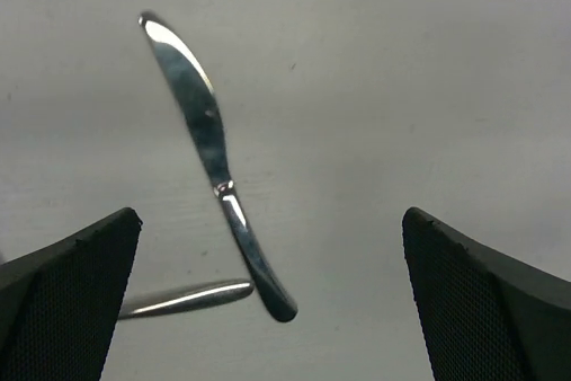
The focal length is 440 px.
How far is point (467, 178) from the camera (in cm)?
34.3
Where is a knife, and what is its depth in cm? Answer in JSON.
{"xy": [193, 90], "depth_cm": 26.4}
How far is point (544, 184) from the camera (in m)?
0.370
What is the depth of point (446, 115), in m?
0.324
